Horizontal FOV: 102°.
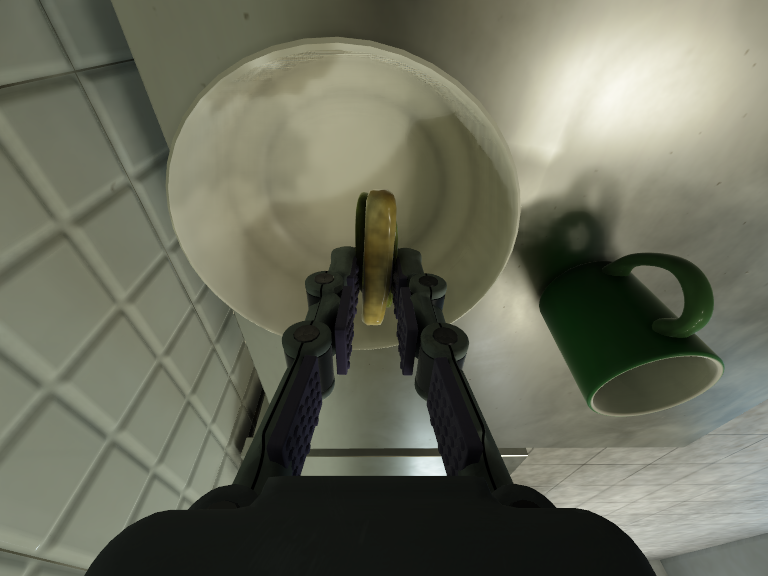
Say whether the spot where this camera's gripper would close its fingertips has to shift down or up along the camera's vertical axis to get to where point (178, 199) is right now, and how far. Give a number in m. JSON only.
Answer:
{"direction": "up", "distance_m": 0.040}

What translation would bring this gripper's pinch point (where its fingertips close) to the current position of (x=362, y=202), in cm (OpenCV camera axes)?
(-0.5, -3.3, -1.7)

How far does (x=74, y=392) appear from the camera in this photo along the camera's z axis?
0.943 ft

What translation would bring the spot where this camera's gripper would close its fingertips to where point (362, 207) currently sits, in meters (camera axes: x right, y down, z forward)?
(-0.005, -0.032, -0.016)

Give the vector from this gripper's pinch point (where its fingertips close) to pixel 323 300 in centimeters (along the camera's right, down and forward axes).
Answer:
(-1.8, 0.5, -2.7)

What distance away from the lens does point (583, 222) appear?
23.1cm

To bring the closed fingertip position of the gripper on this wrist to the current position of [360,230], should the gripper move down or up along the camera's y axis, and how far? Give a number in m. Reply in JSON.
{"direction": "up", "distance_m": 0.024}

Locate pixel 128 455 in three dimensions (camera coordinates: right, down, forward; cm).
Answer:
(-29.2, 19.2, 35.6)

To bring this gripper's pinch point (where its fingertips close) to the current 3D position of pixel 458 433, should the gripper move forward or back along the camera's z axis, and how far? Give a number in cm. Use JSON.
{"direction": "back", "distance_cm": 6.7}

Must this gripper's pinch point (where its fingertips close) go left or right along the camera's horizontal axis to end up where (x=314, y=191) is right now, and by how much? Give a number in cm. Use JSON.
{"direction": "left", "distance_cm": 4.3}

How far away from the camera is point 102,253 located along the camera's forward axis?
12.32 inches

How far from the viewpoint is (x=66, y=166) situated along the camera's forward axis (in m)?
0.274

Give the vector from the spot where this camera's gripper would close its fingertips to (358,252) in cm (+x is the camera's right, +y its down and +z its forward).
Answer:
(-0.8, -1.5, -0.2)

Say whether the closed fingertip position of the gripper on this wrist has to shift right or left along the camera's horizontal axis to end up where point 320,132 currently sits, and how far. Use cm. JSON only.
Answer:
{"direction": "left", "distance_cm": 3.4}

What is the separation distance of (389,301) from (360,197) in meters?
0.058

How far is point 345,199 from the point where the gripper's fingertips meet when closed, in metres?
0.096

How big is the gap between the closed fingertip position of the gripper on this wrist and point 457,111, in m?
0.093

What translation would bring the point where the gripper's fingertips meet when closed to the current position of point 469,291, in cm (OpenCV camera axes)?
(5.7, 0.2, 5.3)
